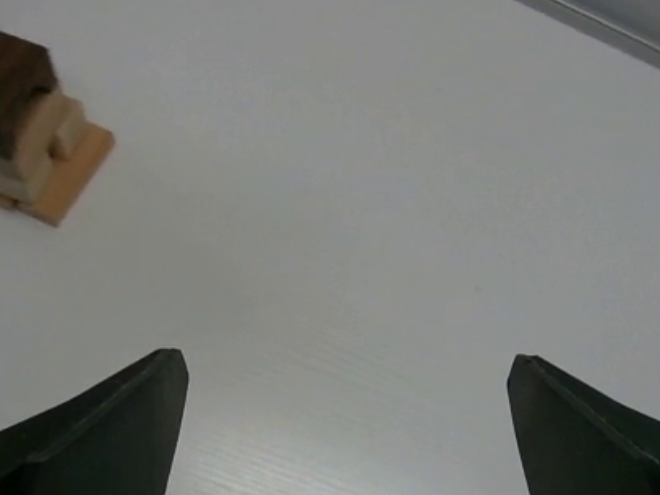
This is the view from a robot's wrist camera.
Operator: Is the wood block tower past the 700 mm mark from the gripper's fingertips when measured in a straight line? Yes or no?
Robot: No.
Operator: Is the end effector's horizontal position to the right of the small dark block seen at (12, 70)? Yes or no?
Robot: Yes.
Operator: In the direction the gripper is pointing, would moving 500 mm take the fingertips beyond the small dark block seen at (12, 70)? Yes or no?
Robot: Yes.
